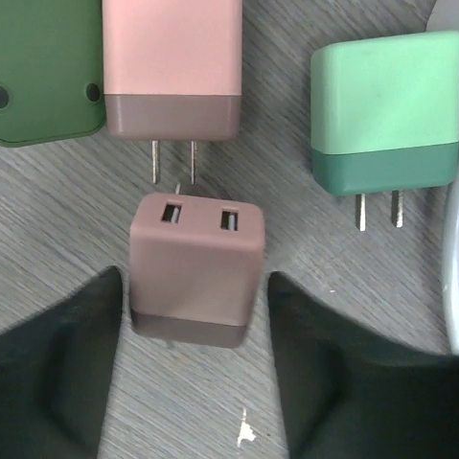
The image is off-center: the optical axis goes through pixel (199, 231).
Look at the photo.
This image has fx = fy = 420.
How would the fingertips need to move, in m along the camera axes x forward, y left, z up, to reach the plug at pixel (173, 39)? Give x, y, z. -> (-0.033, 0.005, 0.072)
